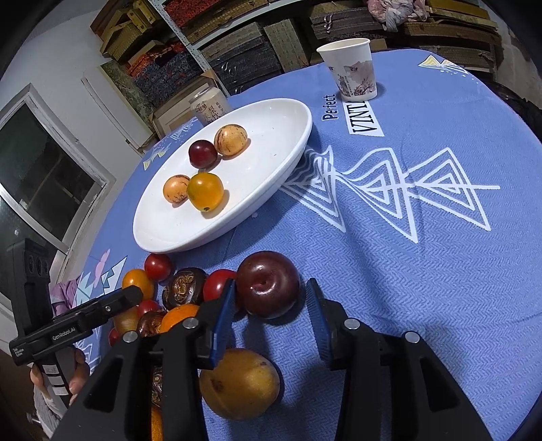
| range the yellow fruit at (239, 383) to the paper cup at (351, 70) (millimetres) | 311 |
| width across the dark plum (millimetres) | 37 |
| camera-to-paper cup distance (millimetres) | 185 |
